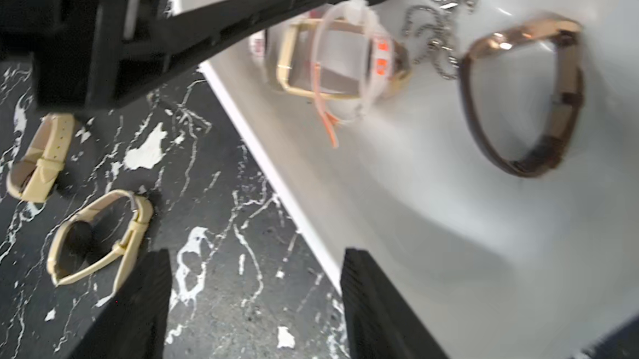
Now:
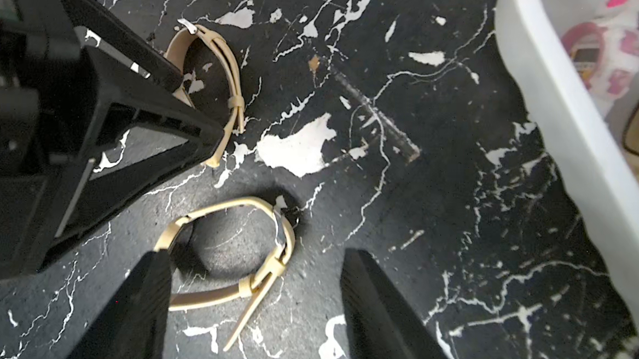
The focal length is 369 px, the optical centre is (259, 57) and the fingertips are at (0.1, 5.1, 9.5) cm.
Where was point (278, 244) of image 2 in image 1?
[135, 211]
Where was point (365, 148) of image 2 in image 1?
[182, 135]
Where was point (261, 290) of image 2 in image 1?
[128, 245]
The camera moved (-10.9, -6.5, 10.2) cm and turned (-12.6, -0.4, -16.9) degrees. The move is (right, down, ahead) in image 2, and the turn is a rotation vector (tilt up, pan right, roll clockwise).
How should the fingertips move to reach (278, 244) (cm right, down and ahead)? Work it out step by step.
Same point in image 1: (135, 211)
Lens distortion: small
Without the rotation = (135, 211) rotated by (12.6, 0.4, 16.9) degrees = (119, 84)
Disparity in y = 84 - 244 = -160 px
Pixels from centre = 84 - 57 = 27 px
Depth = (focal length * move down - pixels from centre * move ahead) / disparity = (369 * (-6.5) - 27 * 10.2) / (-160) = (-2398.5 - 275.4) / (-160) = -2673.9 / (-160) = 16.7 cm
Right of the camera ~ 0.9 cm
Down from the camera ~ 7.9 cm
Offset = (right, down, depth) - fingertips = (0.9, 7.9, 16.7) - (0.1, 5.1, 9.5) = (0.8, 2.8, 7.2) cm
If I closed now, would that point be between the fingertips? no
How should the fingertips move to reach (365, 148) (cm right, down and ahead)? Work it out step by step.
Same point in image 1: (182, 135)
Lens distortion: small
Without the rotation = (182, 135) rotated by (12.6, 0.4, 16.9) degrees = (179, 29)
Disparity in x = 179 - 365 = -186 px
Pixels from centre = 179 - 259 = -80 px
Depth = (focal length * move right - pixels from centre * move ahead) / disparity = (369 * (-10.9) - (-80) * 10.2) / (-186) = (-4022.1 - (-816)) / (-186) = -3206.1 / (-186) = 17.2 cm
Right of the camera ~ 5.0 cm
Down from the camera ~ 4.0 cm
Offset = (right, down, depth) - fingertips = (5.0, 4.0, 17.2) - (0.1, 5.1, 9.5) = (4.9, -1.1, 7.7) cm
If I closed now, would that point be between the fingertips? no
